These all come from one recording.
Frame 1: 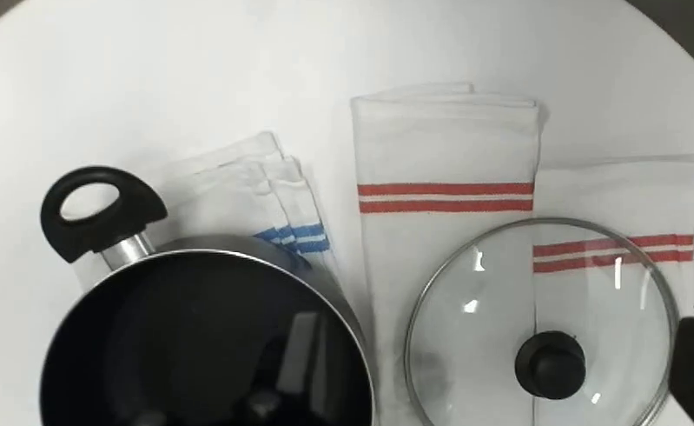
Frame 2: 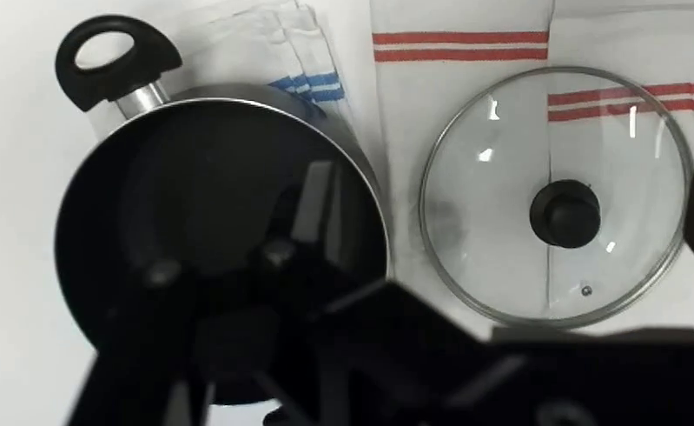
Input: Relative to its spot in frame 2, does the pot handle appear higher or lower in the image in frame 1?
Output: Lower.
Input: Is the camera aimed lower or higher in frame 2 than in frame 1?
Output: Lower.
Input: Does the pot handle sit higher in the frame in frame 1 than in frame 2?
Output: No.
